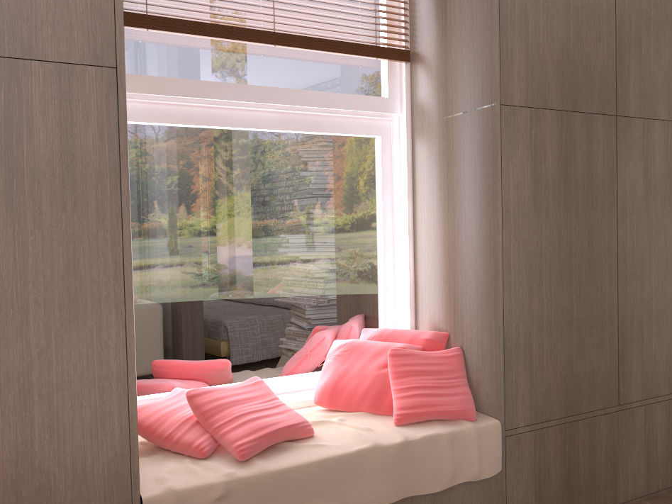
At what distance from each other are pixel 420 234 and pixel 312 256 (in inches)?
20.6

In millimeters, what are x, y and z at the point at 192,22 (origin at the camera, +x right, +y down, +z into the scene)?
(-570, -912, 2508)

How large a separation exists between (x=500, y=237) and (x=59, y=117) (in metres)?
1.64

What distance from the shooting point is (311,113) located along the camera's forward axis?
9.44ft

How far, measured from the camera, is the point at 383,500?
225 centimetres

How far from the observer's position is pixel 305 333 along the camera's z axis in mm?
2921

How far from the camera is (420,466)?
7.68 feet

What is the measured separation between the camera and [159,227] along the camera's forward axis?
2613mm

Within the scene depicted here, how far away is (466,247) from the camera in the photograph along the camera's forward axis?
106 inches

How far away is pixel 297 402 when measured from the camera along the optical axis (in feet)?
9.12

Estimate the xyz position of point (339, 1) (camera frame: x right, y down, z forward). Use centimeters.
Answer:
(1, -115, 290)

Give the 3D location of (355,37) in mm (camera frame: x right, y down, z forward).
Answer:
(92, -1006, 2943)

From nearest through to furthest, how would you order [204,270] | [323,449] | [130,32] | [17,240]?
1. [17,240]
2. [323,449]
3. [130,32]
4. [204,270]

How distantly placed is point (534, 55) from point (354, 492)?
1855mm

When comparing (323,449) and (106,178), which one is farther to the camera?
(323,449)

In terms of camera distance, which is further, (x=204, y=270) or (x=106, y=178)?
(x=204, y=270)

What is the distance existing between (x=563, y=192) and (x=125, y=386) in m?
1.90

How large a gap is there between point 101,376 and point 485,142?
168 cm

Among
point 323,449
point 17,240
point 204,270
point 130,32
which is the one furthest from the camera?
point 204,270

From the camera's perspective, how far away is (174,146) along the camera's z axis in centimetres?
263

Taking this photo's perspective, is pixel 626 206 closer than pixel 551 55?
No

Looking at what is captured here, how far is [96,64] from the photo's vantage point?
181cm

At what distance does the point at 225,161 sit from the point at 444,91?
102 centimetres
